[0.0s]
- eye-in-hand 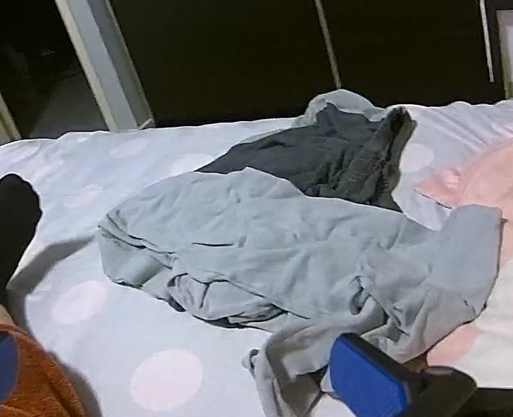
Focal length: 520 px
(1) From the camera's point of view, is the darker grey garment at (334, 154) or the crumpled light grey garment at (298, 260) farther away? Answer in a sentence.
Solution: Between the crumpled light grey garment at (298, 260) and the darker grey garment at (334, 154), the more distant from the lens is the darker grey garment.
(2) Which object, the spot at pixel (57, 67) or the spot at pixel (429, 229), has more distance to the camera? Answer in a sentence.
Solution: Of the spot at pixel (57, 67) and the spot at pixel (429, 229), the one sitting further away is the spot at pixel (57, 67).
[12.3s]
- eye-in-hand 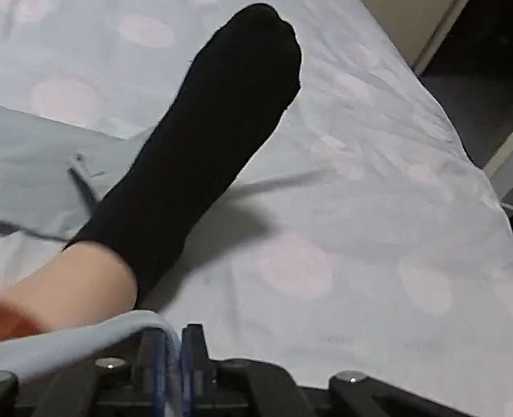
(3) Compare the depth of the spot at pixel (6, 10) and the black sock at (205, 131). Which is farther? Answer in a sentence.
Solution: Between the spot at pixel (6, 10) and the black sock at (205, 131), the one lying at greater depth is the spot at pixel (6, 10).
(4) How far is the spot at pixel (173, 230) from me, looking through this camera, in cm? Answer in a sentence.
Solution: In this image, the depth of the spot at pixel (173, 230) is roughly 33.0 centimetres.
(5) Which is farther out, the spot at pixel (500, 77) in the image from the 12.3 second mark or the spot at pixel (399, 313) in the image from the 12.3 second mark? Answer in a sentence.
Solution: Checking the spot at pixel (500, 77) in the image from the 12.3 second mark against the spot at pixel (399, 313) in the image from the 12.3 second mark, the farther from the camera turns out to be the spot at pixel (500, 77) in the image from the 12.3 second mark.
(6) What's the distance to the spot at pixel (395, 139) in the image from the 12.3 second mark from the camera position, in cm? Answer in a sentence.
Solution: The picture puts the spot at pixel (395, 139) in the image from the 12.3 second mark at a depth of 67.9 centimetres.
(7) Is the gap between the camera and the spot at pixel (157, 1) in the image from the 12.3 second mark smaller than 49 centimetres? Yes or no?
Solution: No
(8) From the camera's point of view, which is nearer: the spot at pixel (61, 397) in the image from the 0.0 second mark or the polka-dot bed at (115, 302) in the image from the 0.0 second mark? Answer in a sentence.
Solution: Of the spot at pixel (61, 397) in the image from the 0.0 second mark and the polka-dot bed at (115, 302) in the image from the 0.0 second mark, nearest the camera position is the spot at pixel (61, 397) in the image from the 0.0 second mark.
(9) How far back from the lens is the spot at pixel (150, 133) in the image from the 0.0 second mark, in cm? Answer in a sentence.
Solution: The distance from the camera to the spot at pixel (150, 133) in the image from the 0.0 second mark is 99.2 centimetres.
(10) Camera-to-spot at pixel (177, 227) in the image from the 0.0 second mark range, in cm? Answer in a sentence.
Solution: The camera is separated from the spot at pixel (177, 227) in the image from the 0.0 second mark by 63.0 centimetres.
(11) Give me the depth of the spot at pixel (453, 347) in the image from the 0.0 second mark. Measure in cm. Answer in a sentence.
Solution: In camera coordinates, the spot at pixel (453, 347) in the image from the 0.0 second mark has a depth of 40.4 centimetres.
